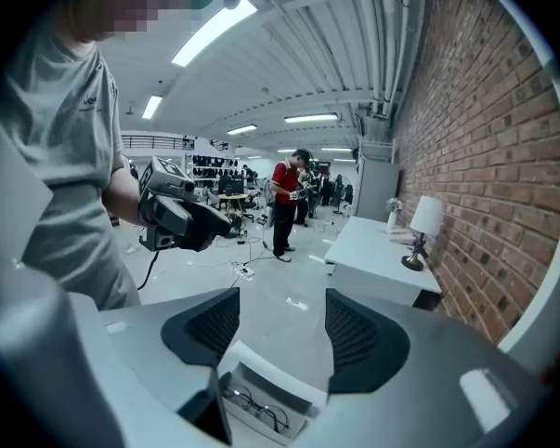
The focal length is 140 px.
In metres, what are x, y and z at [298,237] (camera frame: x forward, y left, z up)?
(2.802, -0.375, -0.274)

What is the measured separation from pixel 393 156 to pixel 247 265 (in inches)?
112.52

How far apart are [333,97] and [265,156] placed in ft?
9.63

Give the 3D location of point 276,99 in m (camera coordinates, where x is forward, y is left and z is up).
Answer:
(2.491, 0.103, 2.758)

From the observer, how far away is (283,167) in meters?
1.59

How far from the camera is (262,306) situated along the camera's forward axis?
119.7 centimetres

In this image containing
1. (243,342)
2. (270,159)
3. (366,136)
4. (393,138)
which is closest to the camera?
(243,342)

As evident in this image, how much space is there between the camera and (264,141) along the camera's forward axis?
4.38 m

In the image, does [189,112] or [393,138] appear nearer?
[393,138]

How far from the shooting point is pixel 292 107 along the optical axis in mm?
2452

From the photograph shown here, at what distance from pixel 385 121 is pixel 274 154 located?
339.8cm

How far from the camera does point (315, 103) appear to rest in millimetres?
2187

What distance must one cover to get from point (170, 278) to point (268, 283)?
1.18 meters

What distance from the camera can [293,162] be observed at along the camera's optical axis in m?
1.63

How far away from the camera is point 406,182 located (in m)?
1.28

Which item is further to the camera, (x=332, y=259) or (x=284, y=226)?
(x=284, y=226)

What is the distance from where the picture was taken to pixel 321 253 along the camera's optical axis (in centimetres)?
223.7

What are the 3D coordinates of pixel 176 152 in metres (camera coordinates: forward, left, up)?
(4.291, 3.939, 2.674)

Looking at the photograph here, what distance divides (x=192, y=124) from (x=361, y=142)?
4997 mm

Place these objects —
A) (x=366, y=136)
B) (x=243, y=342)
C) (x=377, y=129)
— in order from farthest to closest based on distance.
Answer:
(x=366, y=136) > (x=377, y=129) > (x=243, y=342)

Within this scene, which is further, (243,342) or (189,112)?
(189,112)

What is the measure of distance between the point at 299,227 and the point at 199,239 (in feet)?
10.49

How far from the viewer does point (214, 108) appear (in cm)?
278.7
